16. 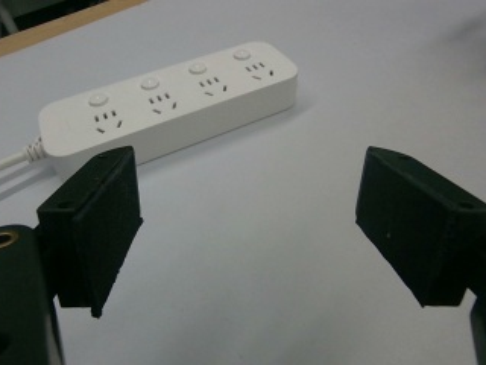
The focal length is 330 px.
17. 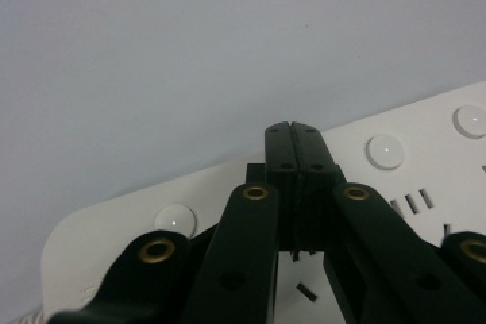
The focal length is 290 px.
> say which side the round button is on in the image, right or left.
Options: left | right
right
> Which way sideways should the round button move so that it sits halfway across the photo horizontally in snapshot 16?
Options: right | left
right
